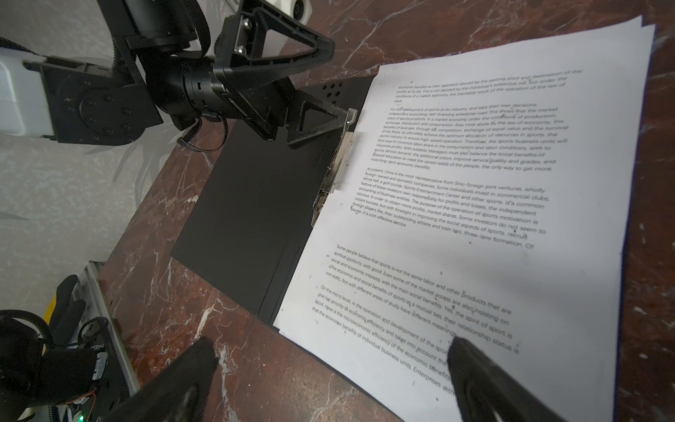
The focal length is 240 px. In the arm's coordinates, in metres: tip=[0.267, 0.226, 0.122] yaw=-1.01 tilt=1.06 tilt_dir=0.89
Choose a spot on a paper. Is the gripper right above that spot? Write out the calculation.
Paper: pixel (467, 236)
Where the gripper would land: (399, 349)
Gap right in the image ≈ 0.064 m
Gap up in the image ≈ 0.070 m
Image right, in the arm's axes = (cos(yaw), sin(yaw)) = (cos(-1.01), sin(-1.01)) = (0.532, -0.847)
Image up, in the arm's axes = (-sin(yaw), cos(yaw)) = (0.847, 0.532)
Move = gap right × image right + gap up × image up = 0.064 × (0.532, -0.847) + 0.070 × (0.847, 0.532) = (0.093, -0.017) m
Target = tip + move = (0.267, 0.226) + (0.093, -0.017) = (0.360, 0.209) m
Distance to move = √(0.093² + (-0.017)²) = 0.095 m
Lined up (within 0.02 m)? 0.095 ≥ 0.02, so no
